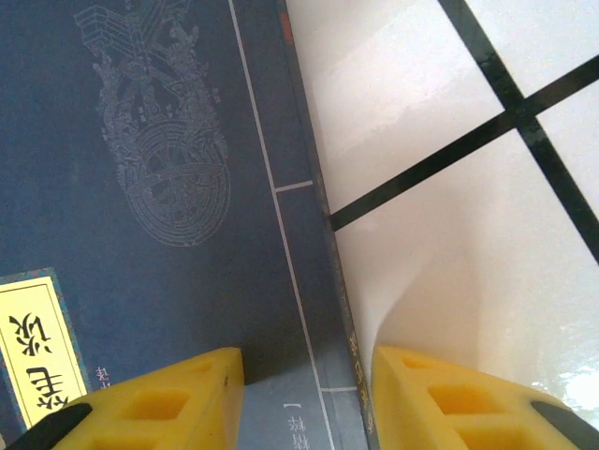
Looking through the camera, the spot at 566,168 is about 2.9 inches away.
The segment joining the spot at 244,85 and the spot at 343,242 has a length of 1.7 inches.
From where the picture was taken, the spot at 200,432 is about 2.4 inches away.
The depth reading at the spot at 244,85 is 3.2 inches.
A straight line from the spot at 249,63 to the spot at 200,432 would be 2.9 inches long.
